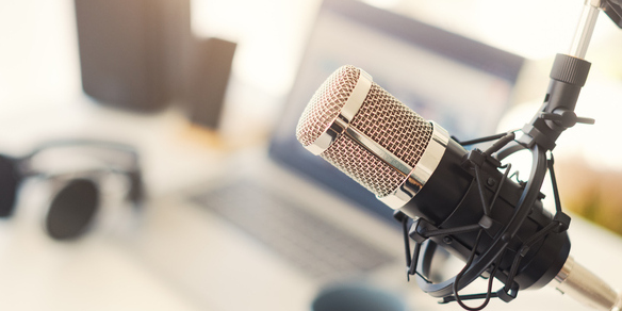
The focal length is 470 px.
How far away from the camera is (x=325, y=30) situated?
81 centimetres

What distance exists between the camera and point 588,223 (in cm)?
81

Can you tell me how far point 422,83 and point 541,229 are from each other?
490 millimetres

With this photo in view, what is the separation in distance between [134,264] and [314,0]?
2.33ft

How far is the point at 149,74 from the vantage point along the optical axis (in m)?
0.95

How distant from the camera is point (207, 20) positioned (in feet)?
3.72

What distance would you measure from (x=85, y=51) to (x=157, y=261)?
1.69 feet

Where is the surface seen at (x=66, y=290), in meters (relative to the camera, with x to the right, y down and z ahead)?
(-0.29, 0.16, 0.56)

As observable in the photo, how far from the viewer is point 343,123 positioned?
0.24 meters

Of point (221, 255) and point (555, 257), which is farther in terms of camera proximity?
point (221, 255)

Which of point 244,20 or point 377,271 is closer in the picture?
point 377,271

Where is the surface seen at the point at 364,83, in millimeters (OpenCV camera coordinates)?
(28, -38, 245)

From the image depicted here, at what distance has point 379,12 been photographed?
748mm

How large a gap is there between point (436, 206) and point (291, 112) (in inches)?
23.5

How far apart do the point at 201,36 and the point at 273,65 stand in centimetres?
18

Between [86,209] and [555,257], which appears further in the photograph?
[86,209]

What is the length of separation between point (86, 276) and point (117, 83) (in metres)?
0.48

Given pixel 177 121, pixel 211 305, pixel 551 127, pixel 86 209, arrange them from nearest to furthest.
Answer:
pixel 551 127 → pixel 211 305 → pixel 86 209 → pixel 177 121

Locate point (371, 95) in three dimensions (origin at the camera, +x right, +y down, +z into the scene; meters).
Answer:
(0.03, -0.03, 0.25)

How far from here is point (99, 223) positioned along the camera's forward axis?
678 millimetres

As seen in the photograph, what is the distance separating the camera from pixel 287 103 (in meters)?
0.84

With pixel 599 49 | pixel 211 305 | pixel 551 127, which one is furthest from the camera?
pixel 599 49

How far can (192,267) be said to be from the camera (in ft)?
1.98
